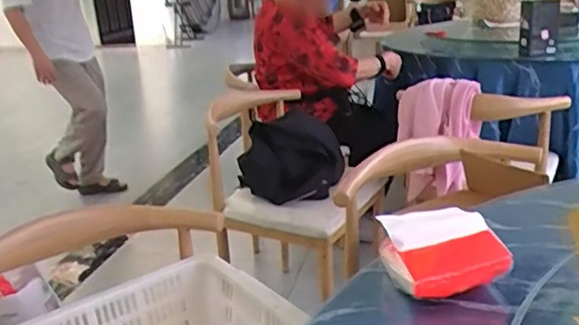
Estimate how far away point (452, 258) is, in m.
0.590
